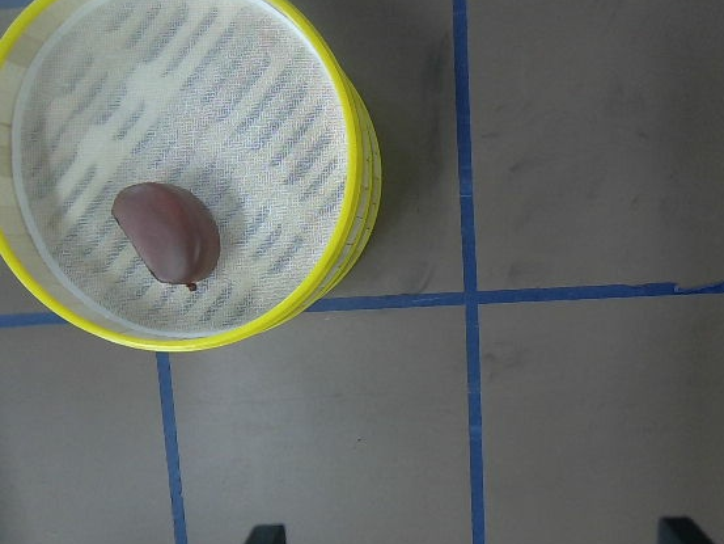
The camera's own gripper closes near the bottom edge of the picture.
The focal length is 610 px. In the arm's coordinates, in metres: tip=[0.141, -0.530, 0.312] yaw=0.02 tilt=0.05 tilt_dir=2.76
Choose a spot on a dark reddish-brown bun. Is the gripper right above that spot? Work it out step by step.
Dark reddish-brown bun: at (166, 232)
Going straight down, the gripper lands at: (456, 354)
Gap right in the picture ≈ -0.166 m
Gap up in the picture ≈ 0.090 m
Picture right, in the arm's axes = (cos(yaw), sin(yaw)) = (cos(0.02), sin(0.02)) = (1.000, 0.020)
Picture up, in the arm's axes = (-sin(yaw), cos(yaw)) = (-0.020, 1.000)
Move = gap right * picture right + gap up * picture up = -0.166 * (1.000, 0.020) + 0.090 * (-0.020, 1.000) = (-0.168, 0.087) m
Target = tip + move = (0.141, -0.530) + (-0.168, 0.087) = (-0.027, -0.443) m
Length of the move = sqrt((-0.168)^2 + 0.087^2) = 0.189 m
Lined up (within 0.02 m)? 0.189 >= 0.02, so no
